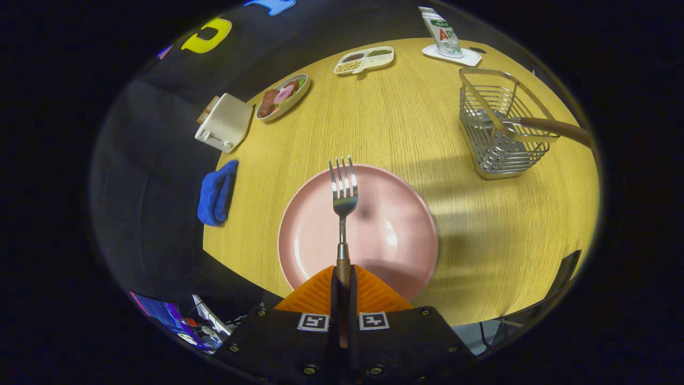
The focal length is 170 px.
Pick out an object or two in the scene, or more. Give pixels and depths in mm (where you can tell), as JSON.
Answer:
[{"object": "fork", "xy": [343, 197]}, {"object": "folded blue cloth", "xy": [217, 193], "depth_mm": 365}, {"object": "wire cutlery holder", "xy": [499, 123]}, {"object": "carton", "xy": [443, 32]}, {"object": "pink plate", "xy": [398, 235], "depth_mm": 167}, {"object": "small white toaster", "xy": [225, 123], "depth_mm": 389}]

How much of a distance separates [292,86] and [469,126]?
45.6 centimetres

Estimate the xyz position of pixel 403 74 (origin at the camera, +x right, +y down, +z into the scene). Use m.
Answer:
(0.110, -0.278, 0.242)

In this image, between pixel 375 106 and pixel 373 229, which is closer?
pixel 373 229

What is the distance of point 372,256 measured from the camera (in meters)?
0.175

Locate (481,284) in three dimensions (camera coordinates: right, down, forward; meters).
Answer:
(0.131, 0.095, 0.111)

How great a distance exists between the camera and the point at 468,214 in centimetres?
14.3

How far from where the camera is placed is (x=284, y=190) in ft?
0.933

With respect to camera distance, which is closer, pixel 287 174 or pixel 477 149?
pixel 477 149

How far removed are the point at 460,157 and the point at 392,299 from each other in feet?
0.579

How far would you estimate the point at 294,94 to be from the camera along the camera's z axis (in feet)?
1.099

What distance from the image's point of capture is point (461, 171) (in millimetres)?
158

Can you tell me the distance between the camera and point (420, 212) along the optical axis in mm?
154

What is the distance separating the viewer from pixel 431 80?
208 millimetres

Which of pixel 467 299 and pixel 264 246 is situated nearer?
pixel 467 299

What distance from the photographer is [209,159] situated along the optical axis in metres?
0.612

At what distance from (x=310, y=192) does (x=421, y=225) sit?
0.146 meters

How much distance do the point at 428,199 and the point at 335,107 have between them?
0.855ft
